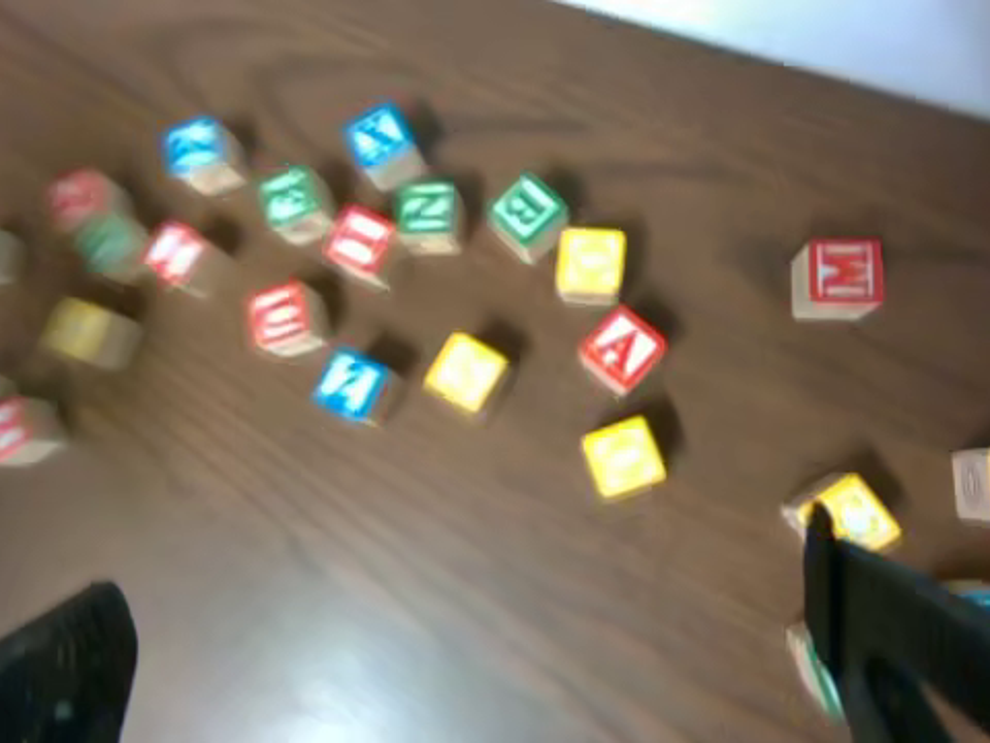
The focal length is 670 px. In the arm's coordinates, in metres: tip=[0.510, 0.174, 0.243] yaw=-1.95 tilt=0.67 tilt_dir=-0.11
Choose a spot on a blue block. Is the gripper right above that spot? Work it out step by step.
Blue block: at (355, 378)
Spot straight below the gripper: (549, 541)
Error right in the picture: about -0.095 m
Error up in the picture: about 0.081 m
Picture right, in the arm's axes = (cos(yaw), sin(yaw)) = (cos(-1.95), sin(-1.95)) = (-0.370, -0.929)
Picture up, in the arm's axes = (-sin(yaw), cos(yaw)) = (0.929, -0.370)
Move = error right * picture right + error up * picture up = -0.095 * (-0.370, -0.929) + 0.081 * (0.929, -0.370) = (0.110, 0.058) m
Goal = tip + move = (0.510, 0.174) + (0.110, 0.058) = (0.620, 0.232) m
Length of the move = sqrt(0.110^2 + 0.058^2) = 0.124 m
Lined up (within 0.02 m)? 0.124 >= 0.02, so no
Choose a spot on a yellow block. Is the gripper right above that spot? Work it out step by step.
Yellow block: at (621, 450)
Spot straight below the gripper: (549, 541)
Error right in the picture: about 0.036 m
Error up in the picture: about 0.042 m
Picture right, in the arm's axes = (cos(yaw), sin(yaw)) = (cos(-1.95), sin(-1.95)) = (-0.370, -0.929)
Picture up, in the arm's axes = (-sin(yaw), cos(yaw)) = (0.929, -0.370)
Move = error right * picture right + error up * picture up = 0.036 * (-0.370, -0.929) + 0.042 * (0.929, -0.370) = (0.026, -0.049) m
Goal = tip + move = (0.510, 0.174) + (0.026, -0.049) = (0.536, 0.125) m
Length of the move = sqrt(0.026^2 + (-0.049)^2) = 0.055 m
Lined up (within 0.02 m)? 0.055 >= 0.02, so no
